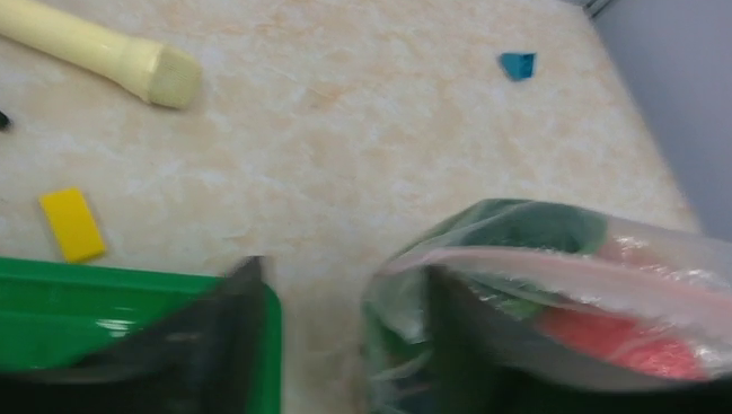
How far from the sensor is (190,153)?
1.252 ft

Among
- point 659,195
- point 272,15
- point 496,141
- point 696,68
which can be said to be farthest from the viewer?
point 696,68

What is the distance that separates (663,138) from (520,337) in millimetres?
842

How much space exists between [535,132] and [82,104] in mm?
493

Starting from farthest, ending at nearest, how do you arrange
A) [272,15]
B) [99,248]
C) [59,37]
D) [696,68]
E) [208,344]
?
1. [696,68]
2. [272,15]
3. [59,37]
4. [99,248]
5. [208,344]

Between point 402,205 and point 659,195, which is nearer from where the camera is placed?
point 402,205

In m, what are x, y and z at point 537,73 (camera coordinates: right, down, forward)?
(0.233, -0.181, 0.675)

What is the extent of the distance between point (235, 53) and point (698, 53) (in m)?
0.691

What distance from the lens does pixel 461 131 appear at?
54.8cm

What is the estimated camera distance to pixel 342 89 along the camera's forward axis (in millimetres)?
490

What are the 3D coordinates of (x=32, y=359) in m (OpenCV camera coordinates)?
(-0.196, 0.089, 0.273)

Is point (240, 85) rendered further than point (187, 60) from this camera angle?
Yes

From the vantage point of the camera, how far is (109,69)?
1.154 ft

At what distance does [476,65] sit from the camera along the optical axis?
61.7 centimetres

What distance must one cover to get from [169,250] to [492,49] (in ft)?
1.634

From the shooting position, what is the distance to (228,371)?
103 millimetres

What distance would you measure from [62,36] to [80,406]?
380 mm

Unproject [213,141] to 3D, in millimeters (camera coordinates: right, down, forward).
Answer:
(-126, -54, 396)

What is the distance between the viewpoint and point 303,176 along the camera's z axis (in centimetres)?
42.3

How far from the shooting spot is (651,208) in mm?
654

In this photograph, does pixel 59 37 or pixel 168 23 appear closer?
pixel 59 37

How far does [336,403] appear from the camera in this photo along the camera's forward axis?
34.8 cm

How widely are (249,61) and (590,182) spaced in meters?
0.434
